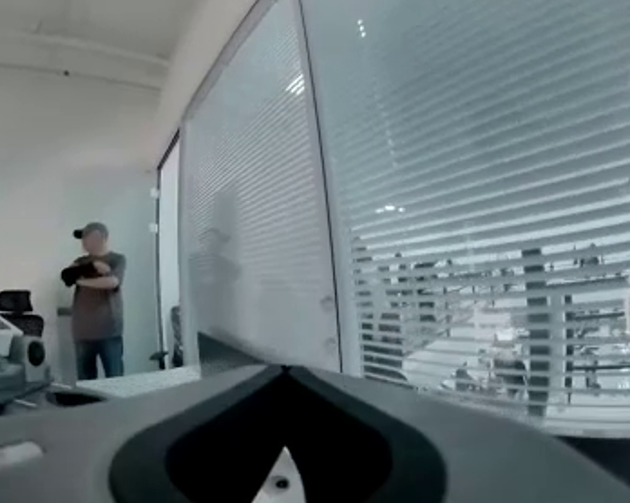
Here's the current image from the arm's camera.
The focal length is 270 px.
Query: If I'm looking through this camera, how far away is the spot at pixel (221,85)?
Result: ~1.06 metres.
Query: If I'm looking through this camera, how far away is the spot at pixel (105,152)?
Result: ~1.97 metres.
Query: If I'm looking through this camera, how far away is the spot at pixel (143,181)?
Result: ~2.14 metres.
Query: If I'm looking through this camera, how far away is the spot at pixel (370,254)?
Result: ~0.51 metres.
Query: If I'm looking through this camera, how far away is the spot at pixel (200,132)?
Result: ~1.25 metres.
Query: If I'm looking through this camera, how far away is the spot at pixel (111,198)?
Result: ~1.97 metres.
